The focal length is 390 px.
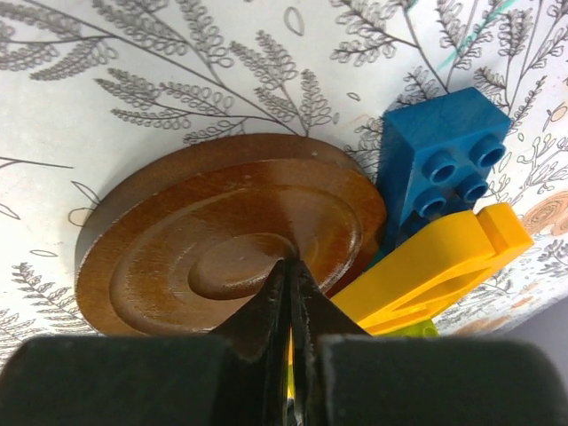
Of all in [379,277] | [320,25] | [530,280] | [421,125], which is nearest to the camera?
[320,25]

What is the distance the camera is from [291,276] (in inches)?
4.68

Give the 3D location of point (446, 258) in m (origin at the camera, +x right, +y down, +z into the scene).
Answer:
(0.049, 0.014, 0.113)

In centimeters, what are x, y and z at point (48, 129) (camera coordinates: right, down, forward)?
(-5.3, -1.9, 8.7)

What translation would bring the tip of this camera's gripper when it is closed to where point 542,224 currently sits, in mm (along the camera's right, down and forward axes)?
(152, -13, 74)

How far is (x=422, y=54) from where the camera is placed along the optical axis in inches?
4.12

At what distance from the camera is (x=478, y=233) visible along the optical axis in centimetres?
11.5

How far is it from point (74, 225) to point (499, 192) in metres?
0.17

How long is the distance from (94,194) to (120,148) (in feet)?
0.06

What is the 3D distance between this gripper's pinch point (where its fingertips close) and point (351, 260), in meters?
0.03

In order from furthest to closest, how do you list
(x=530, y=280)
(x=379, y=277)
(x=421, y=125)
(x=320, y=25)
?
(x=530, y=280) → (x=379, y=277) → (x=421, y=125) → (x=320, y=25)

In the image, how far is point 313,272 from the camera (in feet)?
0.50

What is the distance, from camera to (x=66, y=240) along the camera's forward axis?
0.372 feet

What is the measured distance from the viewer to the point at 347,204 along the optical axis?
0.13 meters

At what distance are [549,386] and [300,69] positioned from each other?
85 mm

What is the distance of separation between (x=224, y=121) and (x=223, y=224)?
0.109 ft

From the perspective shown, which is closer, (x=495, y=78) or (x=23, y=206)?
(x=23, y=206)

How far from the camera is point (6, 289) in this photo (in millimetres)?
121

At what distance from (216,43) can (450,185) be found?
0.278 feet

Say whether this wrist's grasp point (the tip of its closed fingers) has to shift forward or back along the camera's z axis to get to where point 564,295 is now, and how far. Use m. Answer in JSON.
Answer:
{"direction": "forward", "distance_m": 0.236}

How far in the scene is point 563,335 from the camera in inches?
15.90

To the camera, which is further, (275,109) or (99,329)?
(99,329)

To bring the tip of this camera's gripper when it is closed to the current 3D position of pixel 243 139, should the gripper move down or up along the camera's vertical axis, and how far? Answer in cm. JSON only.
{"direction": "up", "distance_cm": 4.0}

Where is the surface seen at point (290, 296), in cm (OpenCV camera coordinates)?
(0.2, 2.3, 10.4)

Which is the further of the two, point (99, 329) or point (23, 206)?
point (99, 329)

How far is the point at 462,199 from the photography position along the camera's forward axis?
125 millimetres
